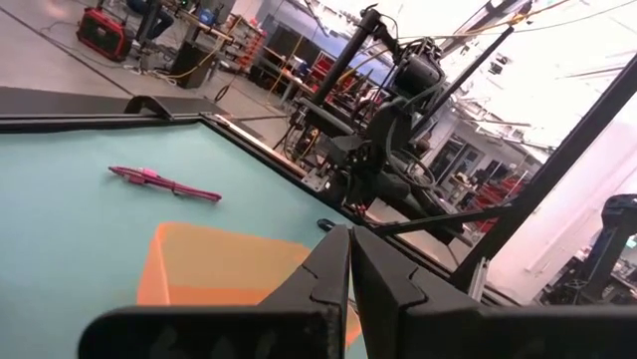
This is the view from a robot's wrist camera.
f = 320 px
Question: How far does the spot at (189, 155) lie from the point of view of this shot?
Answer: 673 mm

Question: From the camera, how far is the spot at (165, 227)?
Answer: 309 mm

Question: Tell me: the spot at (173, 182) or the spot at (396, 307), which is nearer the camera?
Answer: The spot at (396, 307)

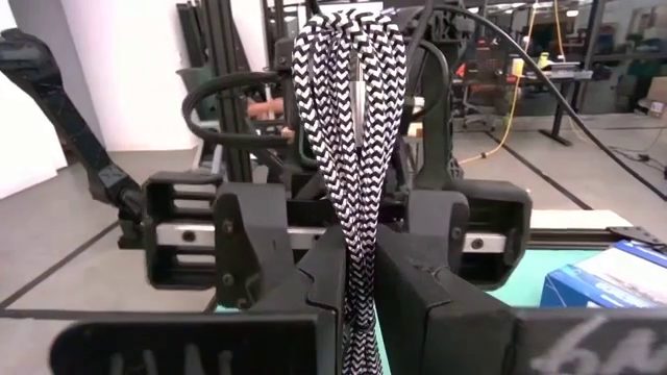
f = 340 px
Question: How far does the spot at (32, 136) lie from the point of view of this shot?
Answer: 3733 mm

Question: From the camera, how far is the spot at (168, 95)?
Answer: 3935 mm

Question: Tell me: the spot at (51, 309) or the spot at (609, 169), which is nearer the camera?
Answer: The spot at (51, 309)

